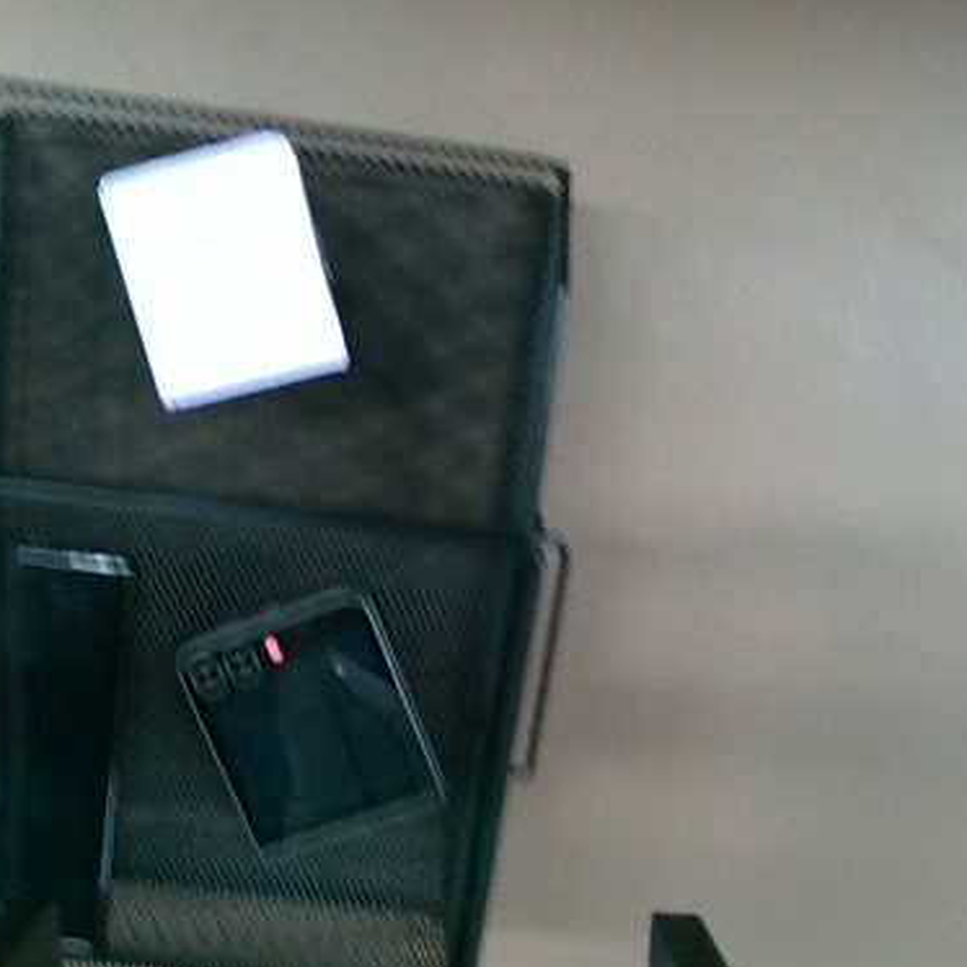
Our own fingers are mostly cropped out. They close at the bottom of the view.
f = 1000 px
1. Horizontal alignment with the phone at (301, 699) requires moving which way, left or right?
left
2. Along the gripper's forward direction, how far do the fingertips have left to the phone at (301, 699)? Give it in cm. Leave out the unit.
18
